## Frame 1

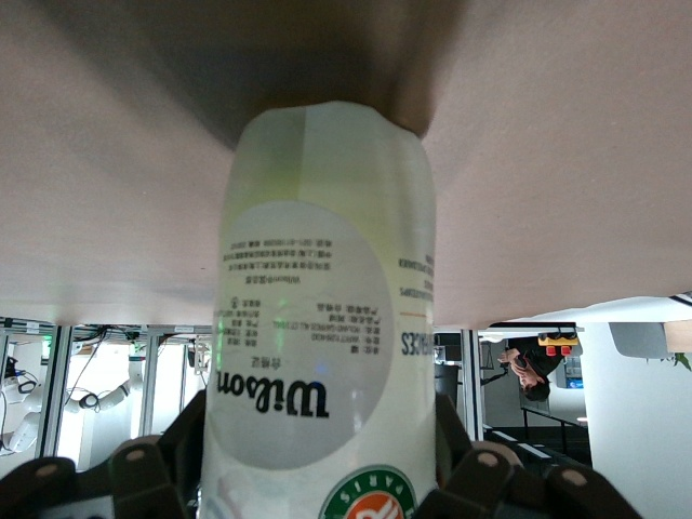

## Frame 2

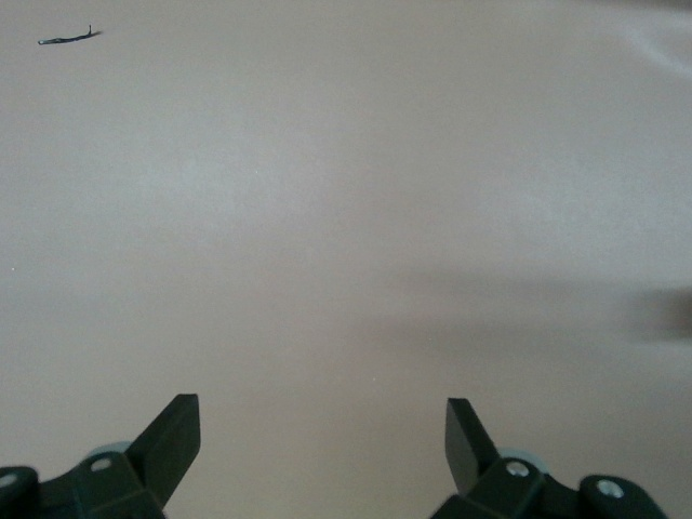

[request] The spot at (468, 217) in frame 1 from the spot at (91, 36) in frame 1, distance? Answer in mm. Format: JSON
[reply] {"result_mm": 177}
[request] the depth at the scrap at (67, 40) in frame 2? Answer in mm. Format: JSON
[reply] {"result_mm": 576}
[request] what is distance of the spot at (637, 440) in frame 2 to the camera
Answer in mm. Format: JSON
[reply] {"result_mm": 645}
